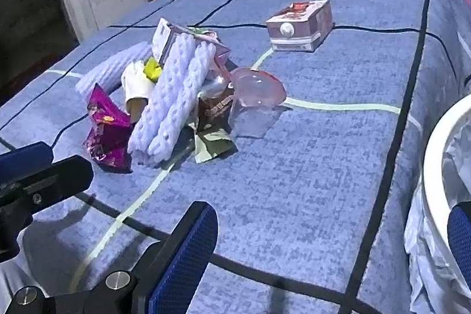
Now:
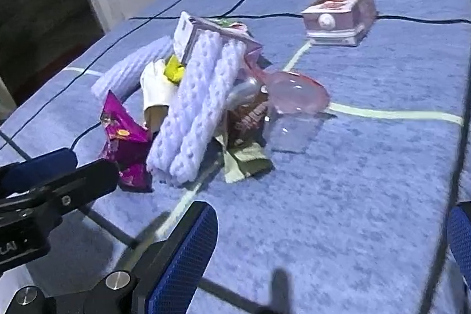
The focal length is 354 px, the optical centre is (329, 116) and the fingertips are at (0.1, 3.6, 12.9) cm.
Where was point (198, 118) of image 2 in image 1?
[174, 107]
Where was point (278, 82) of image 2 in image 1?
[242, 77]
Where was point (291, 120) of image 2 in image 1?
[253, 111]
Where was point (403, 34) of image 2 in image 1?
[356, 41]
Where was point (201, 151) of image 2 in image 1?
[175, 134]
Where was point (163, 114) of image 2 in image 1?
[143, 105]
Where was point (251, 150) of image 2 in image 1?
[218, 133]
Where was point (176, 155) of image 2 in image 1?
[154, 137]
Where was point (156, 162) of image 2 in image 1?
[137, 143]
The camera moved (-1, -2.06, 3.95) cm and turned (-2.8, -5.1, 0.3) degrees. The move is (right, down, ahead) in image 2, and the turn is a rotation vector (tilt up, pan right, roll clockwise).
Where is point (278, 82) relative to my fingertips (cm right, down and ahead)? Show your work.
In image 1: (242, 77)
Lens distortion: small
With the camera's turn undone = (242, 77) rotated by (2.8, 5.1, -0.3) degrees = (274, 61)
Parallax in y = 61 − 82 = -21 px
Pixels from centre = 61 − 116 = -55 px
Depth = (focal length × move down − pixels from centre × move ahead) ÷ parallax = (354 × (-2.06) − (-55) × 3.95) ÷ (-21) = (-729.24 − (-217.25)) ÷ (-21) = -511.99 ÷ (-21) = 24.4 cm
Right of the camera = (x − centre x) × depth ÷ focal length = (278 − 329) × 24.4 ÷ 354 = -3.5 cm
Down from the camera = (y − centre y) × depth ÷ focal length = (82 − 116) × 24.4 ÷ 354 = -2.3 cm
From the fingertips = (right, down, depth) − fingertips = (-3.5, -2.3, 24.4) − (0.1, 3.6, 12.9) = (-3.6, -5.9, 11.5) cm
Between the fingers? no
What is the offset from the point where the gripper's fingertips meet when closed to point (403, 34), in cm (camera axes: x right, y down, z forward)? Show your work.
In image 1: (356, 41)
Lens distortion: too large to triangulate
Depth by eye ≈ 33.0 cm
Right of the camera ≈ 7.2 cm
Down from the camera ≈ -7.9 cm
From the fingertips = (right, down, depth) − fingertips = (7.2, -7.9, 33.0) − (0.1, 3.6, 12.9) = (7.1, -11.5, 20.1) cm
Between the fingers? no
